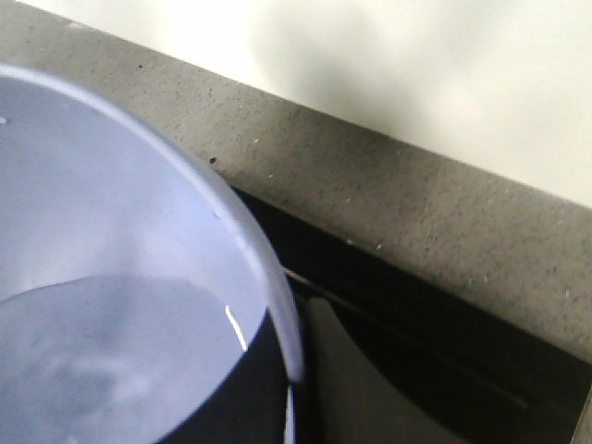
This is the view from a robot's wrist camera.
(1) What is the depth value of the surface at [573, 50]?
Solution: 0.253 m
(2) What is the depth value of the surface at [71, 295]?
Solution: 0.150 m
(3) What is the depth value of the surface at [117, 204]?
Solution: 0.140 m
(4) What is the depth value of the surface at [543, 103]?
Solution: 0.292 m
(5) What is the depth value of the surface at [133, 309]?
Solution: 0.147 m
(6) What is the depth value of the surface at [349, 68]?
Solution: 0.358 m
